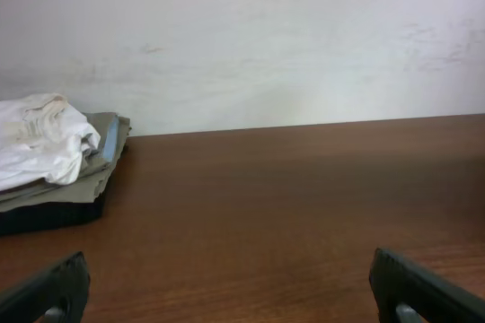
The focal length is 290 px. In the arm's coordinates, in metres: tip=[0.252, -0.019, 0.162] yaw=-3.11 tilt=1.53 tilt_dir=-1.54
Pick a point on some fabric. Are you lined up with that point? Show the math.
Fabric: at (18, 142)
Spot straight below the gripper: below the image
Gap right in the image ≈ -0.295 m
Gap up in the image ≈ 0.296 m
Image right, in the arm's axes = (cos(yaw), sin(yaw)) = (cos(-3.11), sin(-3.11)) = (-1.000, -0.032)
Image up, in the arm's axes = (-sin(yaw), cos(yaw)) = (0.032, -1.000)
Move = gap right × image right + gap up × image up = -0.295 × (-1.000, -0.032) + 0.296 × (0.032, -1.000) = (0.304, -0.287) m
New position = tip + move = (0.252, -0.019) + (0.304, -0.287) = (0.556, -0.306) m
Distance to move = √(0.304² + (-0.287)²) = 0.418 m
Lined up (within 0.02 m)? 0.418 ≥ 0.02, so no
